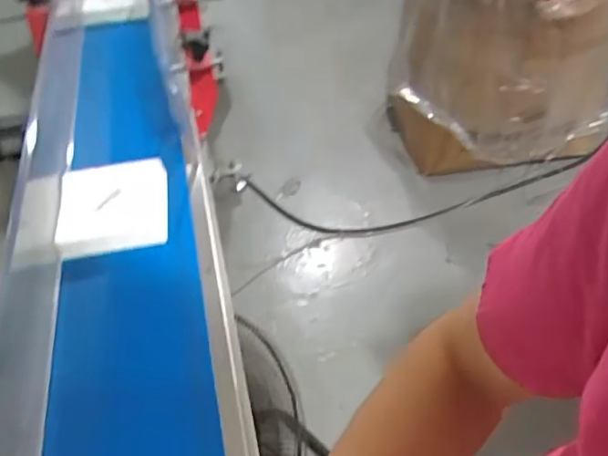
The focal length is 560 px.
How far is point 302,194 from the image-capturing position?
1873mm

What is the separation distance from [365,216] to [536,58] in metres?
0.69

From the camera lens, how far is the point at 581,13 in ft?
4.64

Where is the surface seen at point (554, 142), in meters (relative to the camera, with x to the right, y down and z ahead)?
(0.794, -0.270, 1.763)

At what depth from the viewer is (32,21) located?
0.94 metres

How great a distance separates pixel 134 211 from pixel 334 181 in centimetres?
126.7

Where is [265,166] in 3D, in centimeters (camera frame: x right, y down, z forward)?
(-12.7, -20.5, 185.4)

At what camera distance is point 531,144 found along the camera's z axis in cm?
170.7

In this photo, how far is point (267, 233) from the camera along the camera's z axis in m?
1.88

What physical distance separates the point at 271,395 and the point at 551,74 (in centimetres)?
111.3

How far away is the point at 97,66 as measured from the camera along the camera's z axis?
0.92 metres

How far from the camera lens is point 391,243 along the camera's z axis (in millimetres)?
1700

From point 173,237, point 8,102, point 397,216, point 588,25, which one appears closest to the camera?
point 173,237

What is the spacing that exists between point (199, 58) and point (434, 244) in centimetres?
106.6

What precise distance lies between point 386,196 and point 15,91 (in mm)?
1424

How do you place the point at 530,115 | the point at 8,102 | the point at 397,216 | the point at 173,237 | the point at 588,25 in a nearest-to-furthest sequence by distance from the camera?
the point at 173,237, the point at 588,25, the point at 530,115, the point at 397,216, the point at 8,102

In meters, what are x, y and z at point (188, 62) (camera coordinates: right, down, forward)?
(-0.164, -0.235, 0.792)

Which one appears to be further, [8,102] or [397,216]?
[8,102]

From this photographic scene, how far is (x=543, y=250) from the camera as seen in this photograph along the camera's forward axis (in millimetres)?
269

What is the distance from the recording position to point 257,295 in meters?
1.66

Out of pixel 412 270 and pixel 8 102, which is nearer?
pixel 412 270

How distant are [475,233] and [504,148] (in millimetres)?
269

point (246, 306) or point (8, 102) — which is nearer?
point (246, 306)
